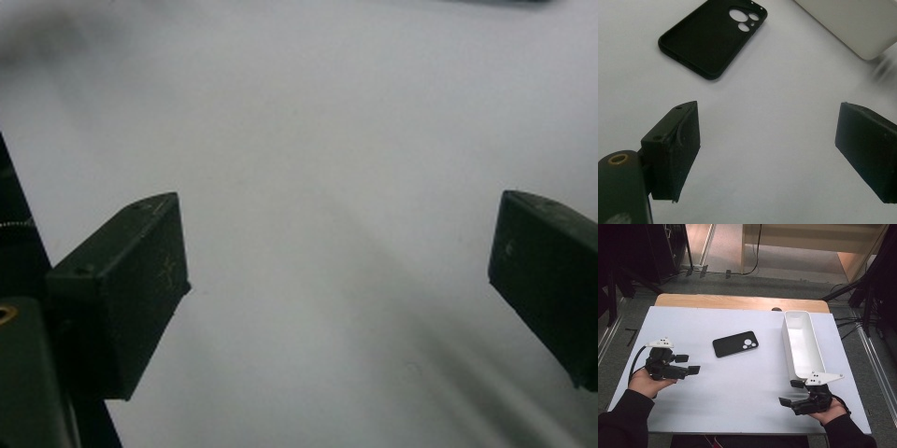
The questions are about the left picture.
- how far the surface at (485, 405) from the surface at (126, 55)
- 33.0 centimetres.
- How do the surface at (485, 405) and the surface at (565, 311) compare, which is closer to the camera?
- The surface at (565, 311).
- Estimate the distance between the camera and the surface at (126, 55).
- 31.7 centimetres.
